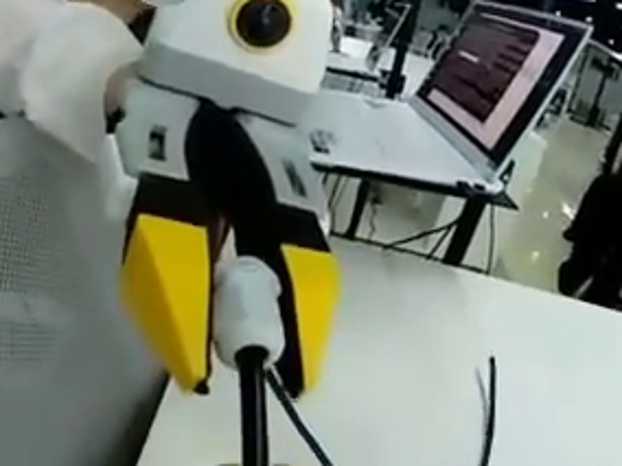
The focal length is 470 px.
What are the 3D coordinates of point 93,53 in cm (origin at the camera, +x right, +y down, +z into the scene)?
(-12.8, -11.1, 24.2)

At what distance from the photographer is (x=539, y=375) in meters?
0.488

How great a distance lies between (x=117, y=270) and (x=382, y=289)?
0.333m

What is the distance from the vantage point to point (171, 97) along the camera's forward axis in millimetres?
179

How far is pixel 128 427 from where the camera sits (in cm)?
32.2

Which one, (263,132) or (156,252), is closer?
(156,252)

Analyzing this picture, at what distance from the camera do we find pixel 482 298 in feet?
1.978

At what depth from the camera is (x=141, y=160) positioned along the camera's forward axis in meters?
0.145

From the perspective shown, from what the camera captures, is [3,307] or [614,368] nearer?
[3,307]

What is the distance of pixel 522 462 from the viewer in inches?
14.47

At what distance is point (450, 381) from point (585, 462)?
0.601 ft

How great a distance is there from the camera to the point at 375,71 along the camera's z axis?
1.410 meters

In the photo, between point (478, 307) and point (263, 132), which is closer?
point (263, 132)

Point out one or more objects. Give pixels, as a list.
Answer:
- cable (252,425)

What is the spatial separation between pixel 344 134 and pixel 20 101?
42.9 centimetres

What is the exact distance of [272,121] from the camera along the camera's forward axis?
203 mm

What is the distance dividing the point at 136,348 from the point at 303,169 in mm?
241

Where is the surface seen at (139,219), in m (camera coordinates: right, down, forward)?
(-0.049, -0.004, 0.126)
